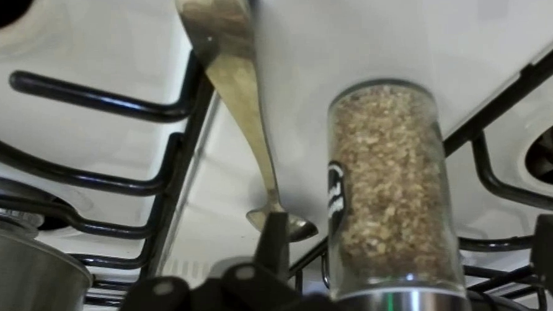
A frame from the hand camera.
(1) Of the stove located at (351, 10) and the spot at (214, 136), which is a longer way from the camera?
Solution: spot at (214, 136)
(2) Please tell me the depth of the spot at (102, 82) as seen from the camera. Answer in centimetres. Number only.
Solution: 21.4
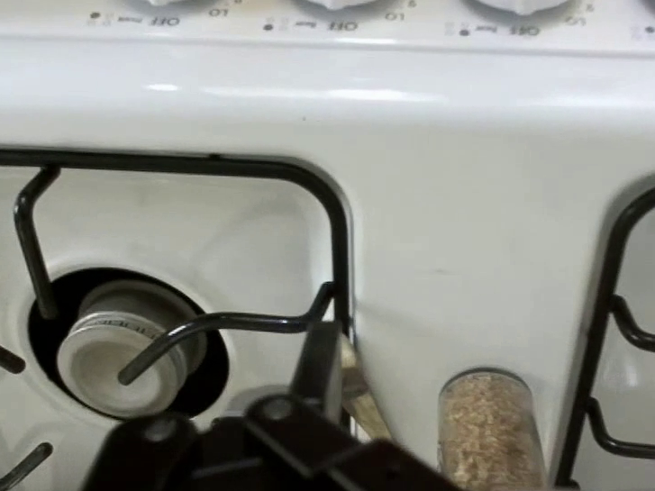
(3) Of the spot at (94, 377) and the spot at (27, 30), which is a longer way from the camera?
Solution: spot at (94, 377)
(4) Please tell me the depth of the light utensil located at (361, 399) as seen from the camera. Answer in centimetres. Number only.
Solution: 31.0
